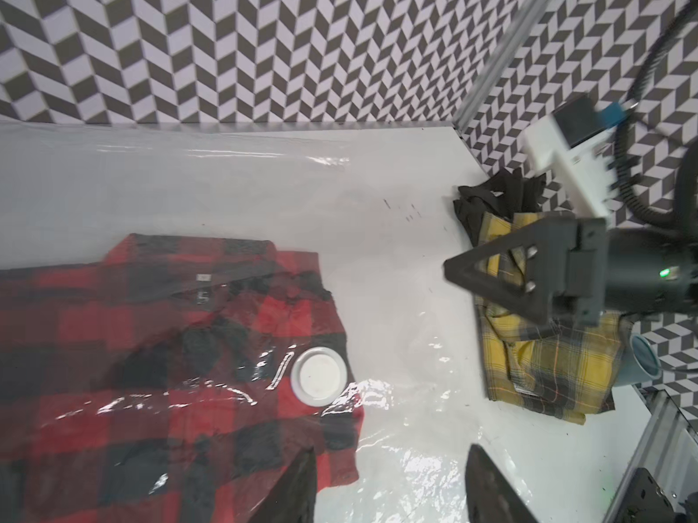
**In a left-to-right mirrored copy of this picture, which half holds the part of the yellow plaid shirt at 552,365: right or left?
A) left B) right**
A) left

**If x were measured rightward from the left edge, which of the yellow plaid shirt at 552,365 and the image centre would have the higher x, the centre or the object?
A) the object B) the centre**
A) the object

